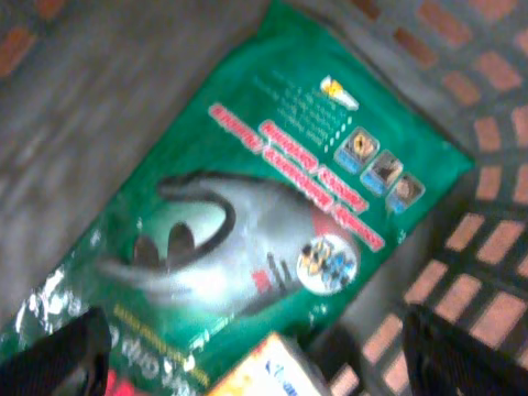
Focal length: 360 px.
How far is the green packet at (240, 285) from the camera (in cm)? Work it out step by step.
Actual size ≈ 13.1 cm
Edge pixels: (124, 184), (304, 342)
Size in pixels = √((304 - 124)² + (342 - 184)²) = 240 px
Distance = focal length × actual size / size in pixels = 360 × 13.1 / 240 = 19.6 cm
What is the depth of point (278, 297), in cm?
19.2
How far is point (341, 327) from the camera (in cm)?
20.2
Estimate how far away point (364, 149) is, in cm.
18.4
